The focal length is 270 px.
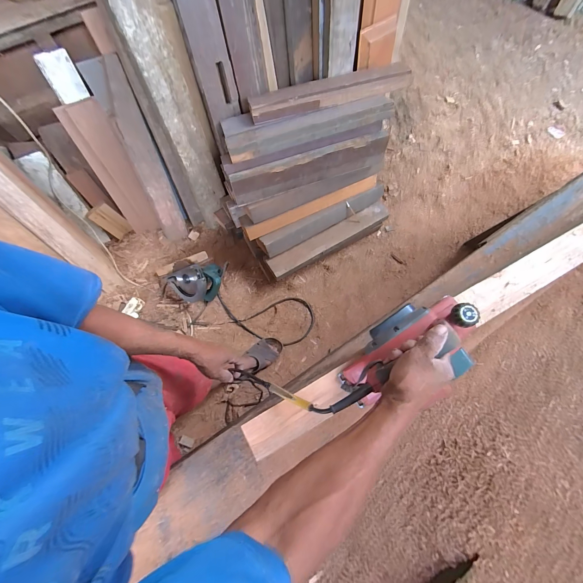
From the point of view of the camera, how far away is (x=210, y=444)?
0.60 meters

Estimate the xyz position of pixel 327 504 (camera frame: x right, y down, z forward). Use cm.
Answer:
(3.6, 21.2, 27.1)

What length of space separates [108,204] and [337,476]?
1.51m

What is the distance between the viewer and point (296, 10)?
1.05 metres

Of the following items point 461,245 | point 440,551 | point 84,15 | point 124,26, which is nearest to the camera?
point 440,551

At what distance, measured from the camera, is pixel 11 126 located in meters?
1.04

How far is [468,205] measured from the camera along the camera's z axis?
4.800 feet

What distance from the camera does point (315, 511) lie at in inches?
10.51

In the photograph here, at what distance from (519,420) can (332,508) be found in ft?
2.22

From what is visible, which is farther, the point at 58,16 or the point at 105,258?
the point at 105,258

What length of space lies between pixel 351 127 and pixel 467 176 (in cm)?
89.9

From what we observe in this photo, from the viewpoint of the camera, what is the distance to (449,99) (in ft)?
5.94

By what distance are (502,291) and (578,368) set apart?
0.46m

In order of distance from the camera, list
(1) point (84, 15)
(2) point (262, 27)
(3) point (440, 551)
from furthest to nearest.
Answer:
(2) point (262, 27), (1) point (84, 15), (3) point (440, 551)

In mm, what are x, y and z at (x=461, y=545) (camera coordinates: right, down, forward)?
(350, 524, 563)

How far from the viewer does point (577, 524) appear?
21.45 inches

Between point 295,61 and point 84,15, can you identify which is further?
point 295,61

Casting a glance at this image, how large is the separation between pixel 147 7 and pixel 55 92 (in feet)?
1.65

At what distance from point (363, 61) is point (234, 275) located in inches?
42.35

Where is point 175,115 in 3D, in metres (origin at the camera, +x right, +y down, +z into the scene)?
(-0.440, -0.666, 1.029)

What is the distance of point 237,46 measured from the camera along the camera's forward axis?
1.05 m

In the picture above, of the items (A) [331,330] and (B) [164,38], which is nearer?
(B) [164,38]

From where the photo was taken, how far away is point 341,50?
1078 mm
